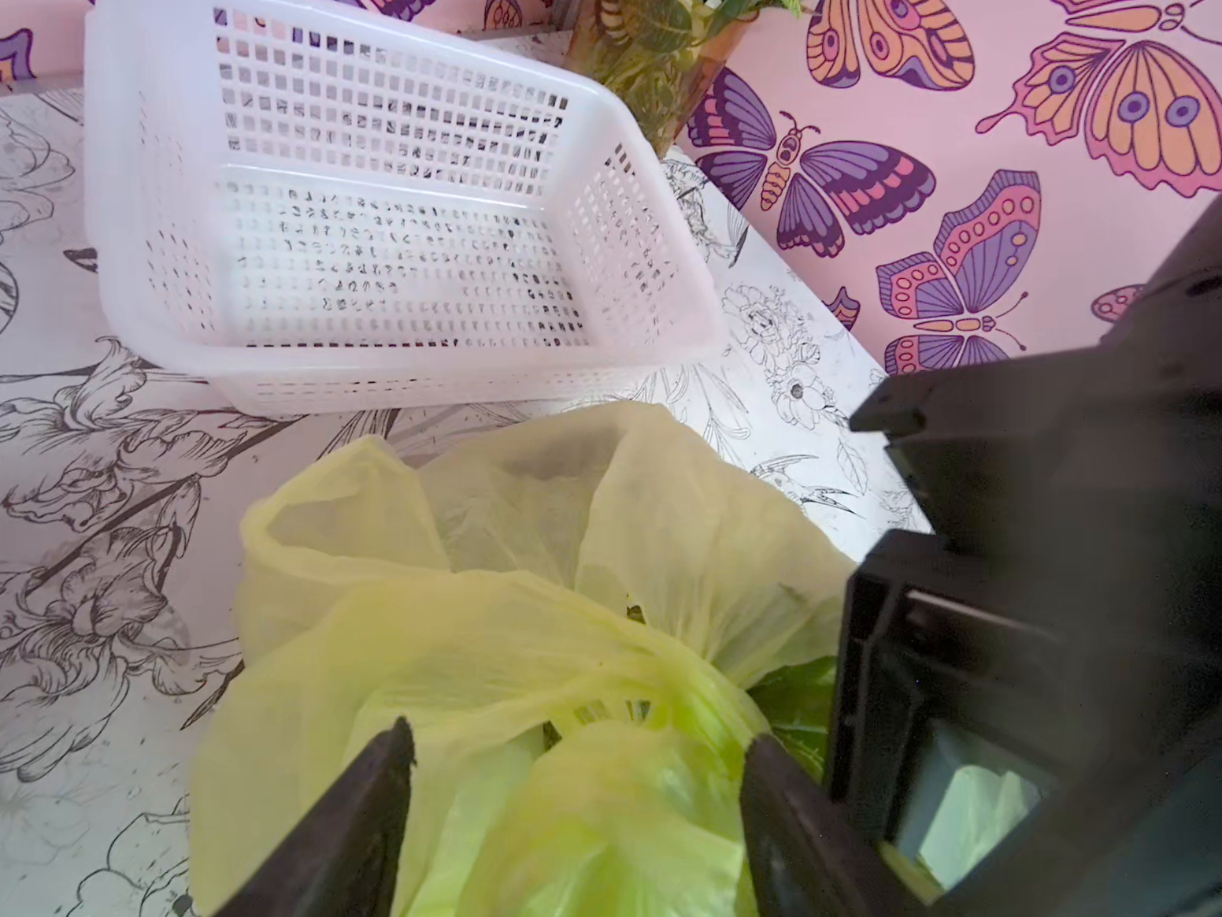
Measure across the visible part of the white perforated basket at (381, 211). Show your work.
Real span ≈ 35.1 cm
Edge pixels: (87, 207), (675, 207)
Span in pixels = 675 - 87 = 588 px
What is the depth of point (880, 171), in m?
0.594
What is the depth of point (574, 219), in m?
0.492
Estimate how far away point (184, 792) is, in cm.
23.8
